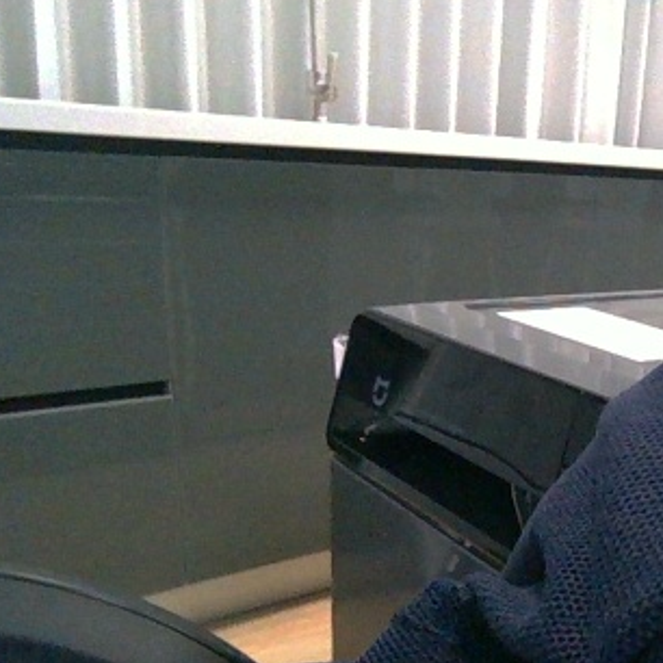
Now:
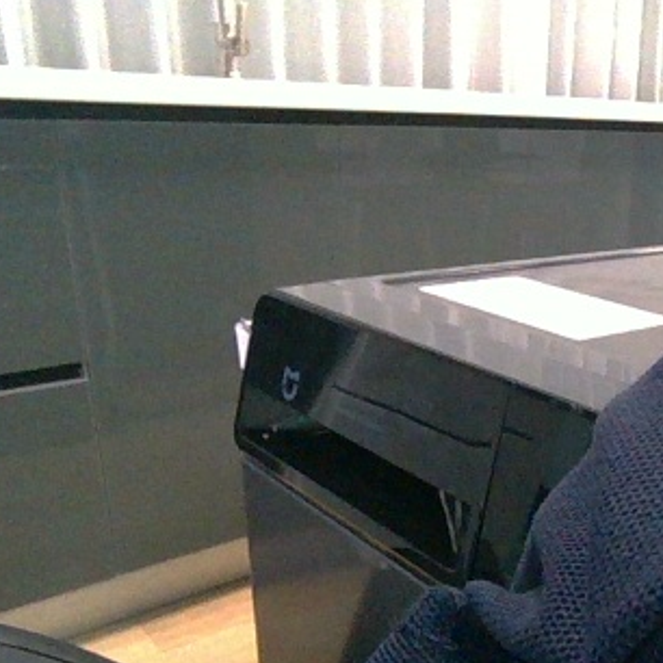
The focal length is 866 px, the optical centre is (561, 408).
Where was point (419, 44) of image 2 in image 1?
[494, 95]
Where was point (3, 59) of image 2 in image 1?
[115, 101]
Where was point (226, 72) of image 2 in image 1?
[314, 116]
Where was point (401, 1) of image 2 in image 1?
[480, 54]
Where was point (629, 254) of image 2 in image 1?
out of view
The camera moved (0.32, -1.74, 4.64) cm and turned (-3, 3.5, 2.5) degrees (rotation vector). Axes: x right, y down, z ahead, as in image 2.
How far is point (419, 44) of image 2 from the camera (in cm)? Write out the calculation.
Same point in image 1: (494, 95)
Lens distortion: small
With the camera's turn undone = (494, 95) rotated by (3, -3.5, -2.5) degrees = (423, 45)
Shift in x = 423 - 419 = 4 px, too small to triangulate
Depth by eye ≈ 204.1 cm
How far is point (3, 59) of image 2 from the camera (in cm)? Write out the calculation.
Same point in image 1: (115, 101)
Lens distortion: too large to triangulate
Depth by eye ≈ 152.8 cm
